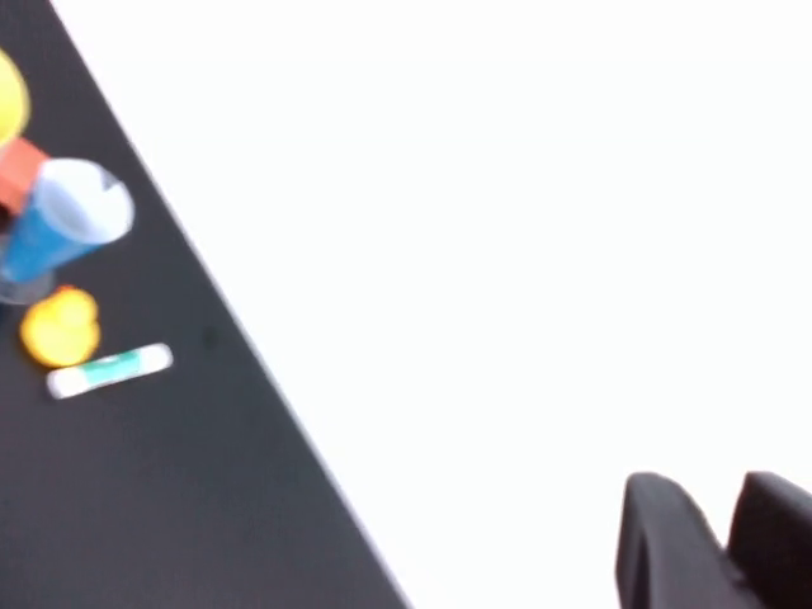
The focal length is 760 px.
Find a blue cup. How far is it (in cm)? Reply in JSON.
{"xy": [80, 208], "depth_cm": 52.3}
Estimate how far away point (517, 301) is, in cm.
59.5
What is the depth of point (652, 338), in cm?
55.3
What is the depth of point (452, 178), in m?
0.590
